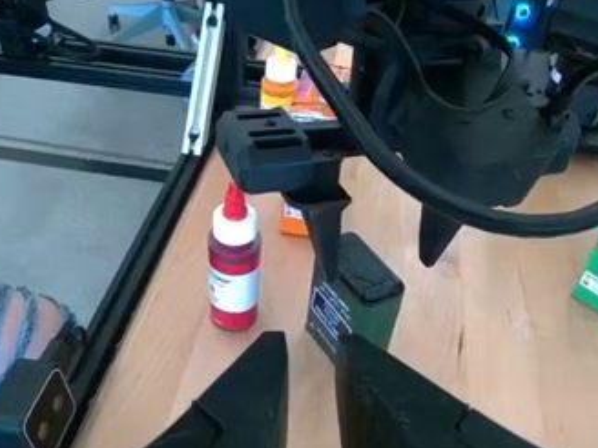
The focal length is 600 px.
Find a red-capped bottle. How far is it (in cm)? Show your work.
Pixel: (234, 263)
Edges: (208, 256), (259, 256)
Size in pixels = 259 - 208 = 51 px
Physical size ≈ 3.3 cm
Depth = focal length * physical size / size in pixels = 600 * 3.3 / 51 = 38.8 cm
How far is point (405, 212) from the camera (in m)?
0.532
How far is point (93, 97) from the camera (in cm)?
232.7
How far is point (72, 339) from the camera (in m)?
0.384
